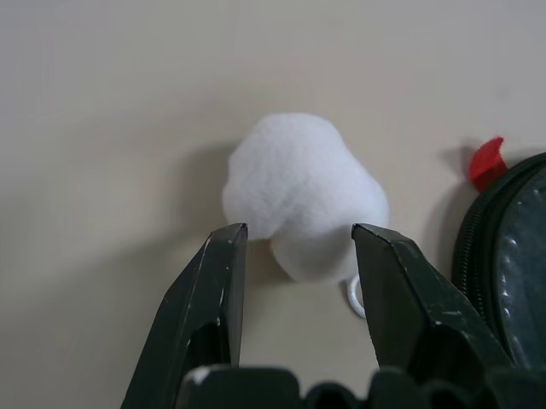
white fluffy ball (x, y): (300,192)
the surface at (223,285)/the surface at (472,266) closer to camera: The surface at (223,285)
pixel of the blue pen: No blue pen in view
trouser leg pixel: Can't see any trouser leg
camera range to the surface at (386,249): 8cm
